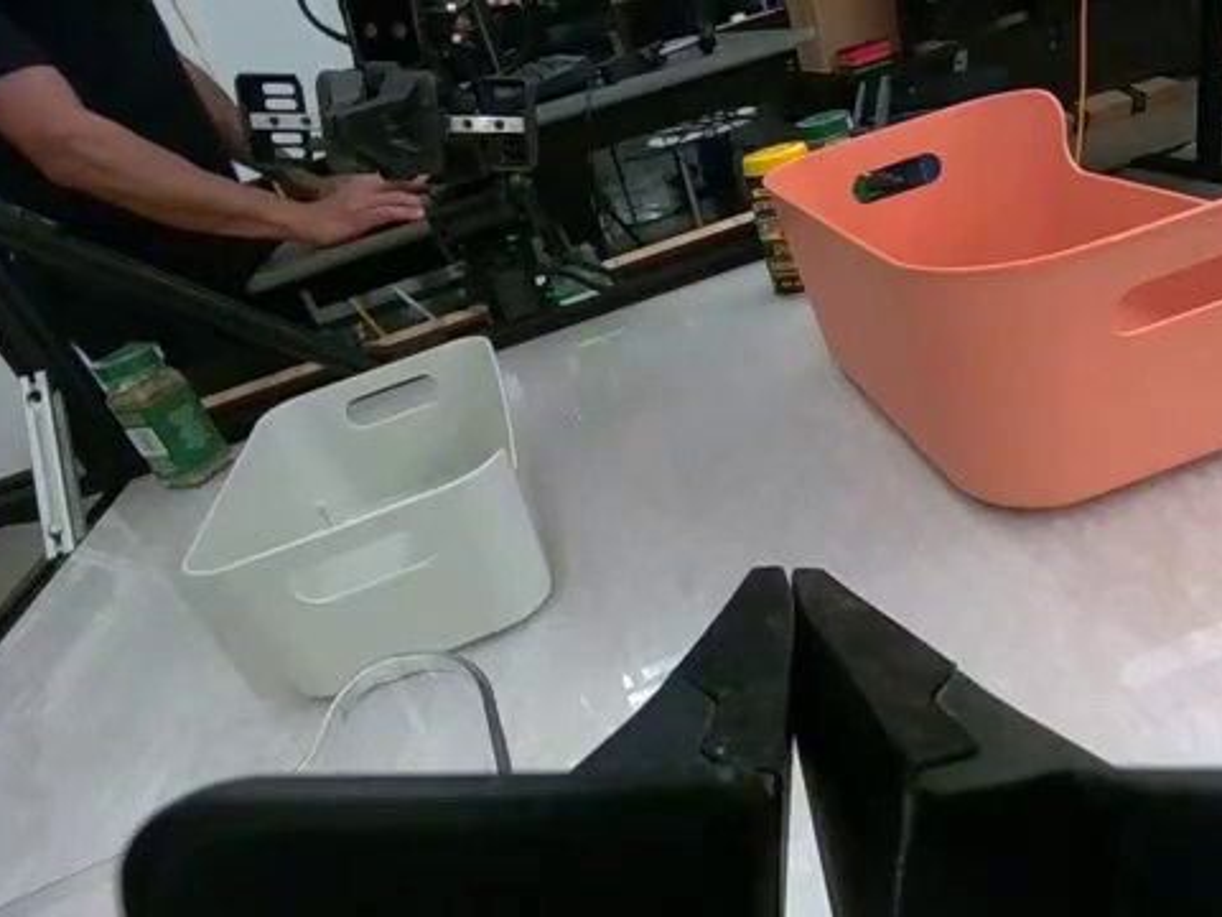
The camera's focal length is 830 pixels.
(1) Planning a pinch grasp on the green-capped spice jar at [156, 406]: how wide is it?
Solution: About 0.058 meters across.
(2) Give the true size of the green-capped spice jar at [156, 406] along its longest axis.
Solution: It measures roughly 0.114 meters.
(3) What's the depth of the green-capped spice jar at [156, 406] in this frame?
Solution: Its depth is about 0.626 meters.
